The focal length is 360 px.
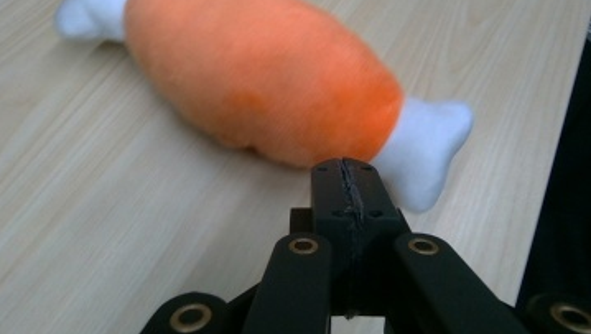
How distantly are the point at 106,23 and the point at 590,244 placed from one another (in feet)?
1.162

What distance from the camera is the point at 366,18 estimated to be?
212 mm

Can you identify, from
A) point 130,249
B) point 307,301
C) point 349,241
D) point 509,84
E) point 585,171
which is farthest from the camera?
point 585,171

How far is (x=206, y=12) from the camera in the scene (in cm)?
14.2

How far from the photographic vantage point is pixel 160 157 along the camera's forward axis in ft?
0.555

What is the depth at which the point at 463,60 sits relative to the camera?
0.207 meters

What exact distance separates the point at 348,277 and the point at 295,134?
0.229 ft

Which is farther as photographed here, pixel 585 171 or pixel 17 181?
pixel 585 171

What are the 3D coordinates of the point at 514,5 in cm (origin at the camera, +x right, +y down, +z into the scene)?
(14.5, -10.7, 22.9)

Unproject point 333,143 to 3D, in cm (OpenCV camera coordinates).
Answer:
(1.5, -0.9, 14.1)

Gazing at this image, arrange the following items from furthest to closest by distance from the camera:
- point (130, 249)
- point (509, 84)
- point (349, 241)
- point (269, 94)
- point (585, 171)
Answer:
point (585, 171) > point (509, 84) > point (130, 249) > point (269, 94) > point (349, 241)

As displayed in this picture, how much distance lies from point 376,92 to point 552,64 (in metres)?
0.151

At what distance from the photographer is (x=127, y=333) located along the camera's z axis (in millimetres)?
141

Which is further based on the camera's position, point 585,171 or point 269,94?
point 585,171

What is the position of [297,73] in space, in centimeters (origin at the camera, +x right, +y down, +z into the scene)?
(0.1, -3.4, 13.1)

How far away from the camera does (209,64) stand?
0.138 metres

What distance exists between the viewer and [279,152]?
0.148 m

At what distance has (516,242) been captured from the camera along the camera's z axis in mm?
168

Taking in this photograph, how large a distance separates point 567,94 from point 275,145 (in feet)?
0.601

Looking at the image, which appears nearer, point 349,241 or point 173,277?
point 349,241

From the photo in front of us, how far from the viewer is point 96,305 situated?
144mm

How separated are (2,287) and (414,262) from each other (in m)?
0.160

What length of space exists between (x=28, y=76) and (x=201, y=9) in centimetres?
10.1
